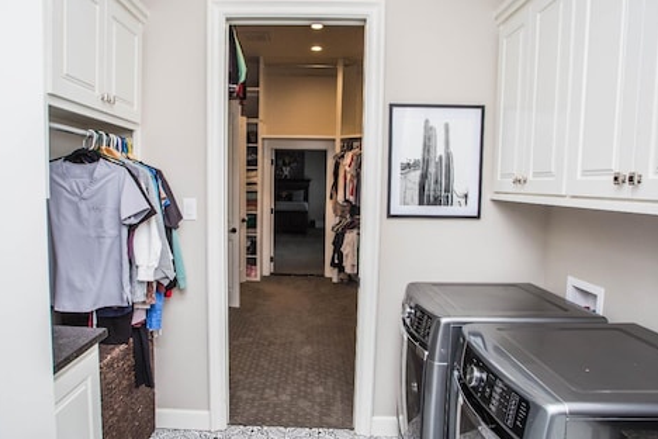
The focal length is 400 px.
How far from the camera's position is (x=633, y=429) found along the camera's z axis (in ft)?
3.13

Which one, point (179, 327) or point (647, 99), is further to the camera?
point (179, 327)

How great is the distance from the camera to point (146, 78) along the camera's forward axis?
2.16 meters

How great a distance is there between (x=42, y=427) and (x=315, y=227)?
35.2 feet

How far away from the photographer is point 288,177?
10.2 m

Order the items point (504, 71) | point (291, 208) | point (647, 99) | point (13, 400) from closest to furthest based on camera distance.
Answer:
1. point (13, 400)
2. point (647, 99)
3. point (504, 71)
4. point (291, 208)

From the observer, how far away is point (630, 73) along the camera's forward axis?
4.12 ft

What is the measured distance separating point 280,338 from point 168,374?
60.9 inches

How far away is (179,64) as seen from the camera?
2173 millimetres

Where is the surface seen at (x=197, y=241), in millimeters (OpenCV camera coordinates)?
(-757, 125, 2228)

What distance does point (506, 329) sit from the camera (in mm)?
1432

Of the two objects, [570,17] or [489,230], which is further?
[489,230]

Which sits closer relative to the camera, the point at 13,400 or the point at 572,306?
the point at 13,400

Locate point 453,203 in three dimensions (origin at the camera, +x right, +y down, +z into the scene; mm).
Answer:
(690, -90, 2259)

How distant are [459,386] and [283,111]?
5204 mm

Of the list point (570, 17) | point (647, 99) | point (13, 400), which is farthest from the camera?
point (570, 17)

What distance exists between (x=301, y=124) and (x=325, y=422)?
4.47 m

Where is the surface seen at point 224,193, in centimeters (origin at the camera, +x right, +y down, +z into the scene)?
(-61, -15, 225)

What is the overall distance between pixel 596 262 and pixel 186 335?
2135 mm

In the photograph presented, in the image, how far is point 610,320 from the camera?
69.0 inches

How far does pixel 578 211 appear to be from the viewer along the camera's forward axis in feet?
6.56

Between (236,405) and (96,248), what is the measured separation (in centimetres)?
143

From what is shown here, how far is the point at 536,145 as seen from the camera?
5.86 feet
